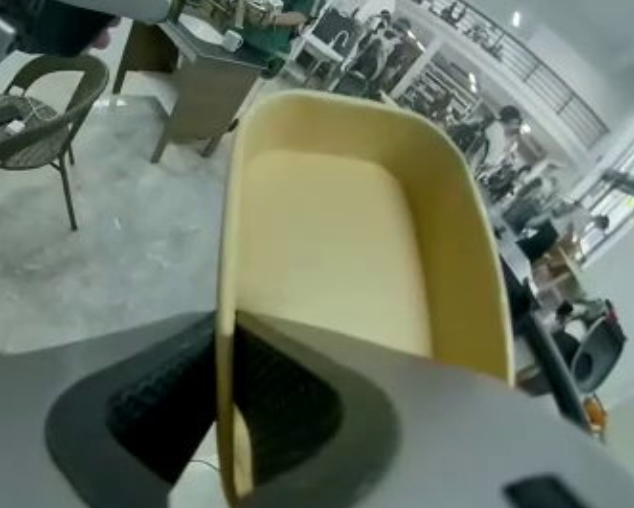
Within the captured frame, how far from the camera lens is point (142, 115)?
4.969 ft

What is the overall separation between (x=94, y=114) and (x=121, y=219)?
0.812m

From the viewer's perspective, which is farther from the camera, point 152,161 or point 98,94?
point 152,161

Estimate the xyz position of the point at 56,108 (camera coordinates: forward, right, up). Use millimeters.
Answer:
(1066, -1467, 776)

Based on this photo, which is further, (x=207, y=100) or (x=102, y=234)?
(x=207, y=100)

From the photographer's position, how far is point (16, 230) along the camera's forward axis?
2.461ft

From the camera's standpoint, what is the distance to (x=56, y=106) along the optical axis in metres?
1.072

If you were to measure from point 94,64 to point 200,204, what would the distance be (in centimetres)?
93.7

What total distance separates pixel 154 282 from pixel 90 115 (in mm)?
1132

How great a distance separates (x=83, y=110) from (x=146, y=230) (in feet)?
2.341

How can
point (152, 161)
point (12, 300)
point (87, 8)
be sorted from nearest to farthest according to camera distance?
point (87, 8) → point (12, 300) → point (152, 161)

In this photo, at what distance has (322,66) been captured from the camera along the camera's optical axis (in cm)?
341.9

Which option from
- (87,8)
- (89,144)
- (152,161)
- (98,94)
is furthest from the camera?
(152,161)

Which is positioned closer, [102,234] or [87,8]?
[87,8]

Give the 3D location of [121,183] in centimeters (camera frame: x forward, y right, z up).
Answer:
(120.1, -97.1, 32.2)

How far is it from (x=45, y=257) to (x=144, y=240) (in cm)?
44.2

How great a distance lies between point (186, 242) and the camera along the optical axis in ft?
4.329

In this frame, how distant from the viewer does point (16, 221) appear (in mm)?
759

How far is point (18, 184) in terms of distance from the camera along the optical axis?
80.1 centimetres

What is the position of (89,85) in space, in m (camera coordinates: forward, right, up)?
(0.637, -0.730, 0.529)

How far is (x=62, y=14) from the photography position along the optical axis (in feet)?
0.302

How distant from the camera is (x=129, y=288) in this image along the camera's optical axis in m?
1.021

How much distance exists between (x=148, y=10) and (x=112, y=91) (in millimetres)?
2050
